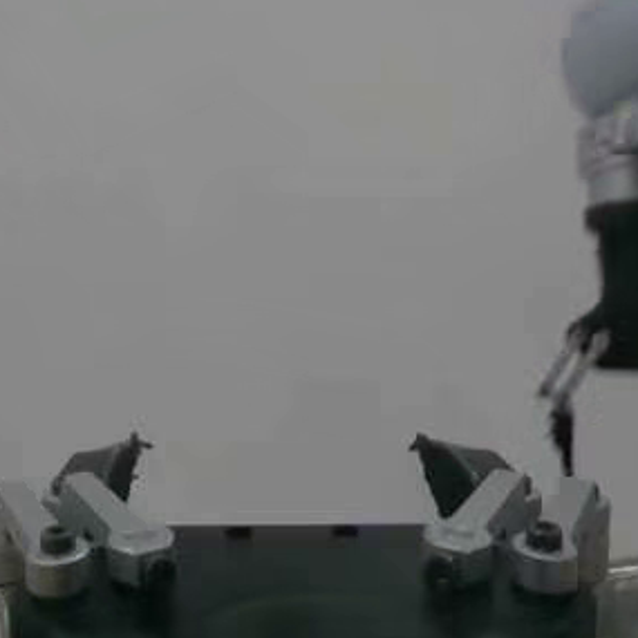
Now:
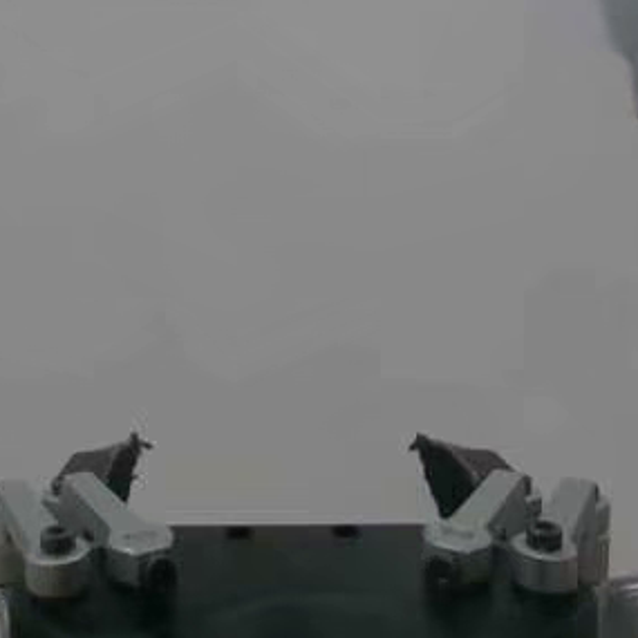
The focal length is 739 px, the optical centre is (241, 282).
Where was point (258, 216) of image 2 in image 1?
[249, 202]
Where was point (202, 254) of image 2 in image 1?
[192, 239]
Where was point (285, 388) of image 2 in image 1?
[272, 374]
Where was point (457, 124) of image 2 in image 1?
[448, 115]
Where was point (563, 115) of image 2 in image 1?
[551, 108]
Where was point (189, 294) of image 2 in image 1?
[178, 279]
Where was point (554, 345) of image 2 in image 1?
[537, 336]
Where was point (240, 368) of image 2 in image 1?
[228, 353]
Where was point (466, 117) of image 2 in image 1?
[457, 108]
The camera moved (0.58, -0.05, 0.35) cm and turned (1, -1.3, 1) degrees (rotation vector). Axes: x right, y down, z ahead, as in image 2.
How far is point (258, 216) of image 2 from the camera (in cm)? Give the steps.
Match in image 1: (249, 202)
Lens distortion: small
With the camera's turn undone = (249, 202) rotated by (-1, 1.3, -1) degrees = (264, 215)
Parallax in x = 264 - 258 = 6 px, too small to triangulate
Depth: about 71.6 cm
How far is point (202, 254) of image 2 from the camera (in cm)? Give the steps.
Match in image 1: (192, 239)
Lens distortion: small
With the camera's turn undone = (192, 239) rotated by (-1, 1.3, -1) degrees = (208, 253)
Parallax in x = 208 - 202 = 6 px, too small to triangulate
Depth: about 70.7 cm
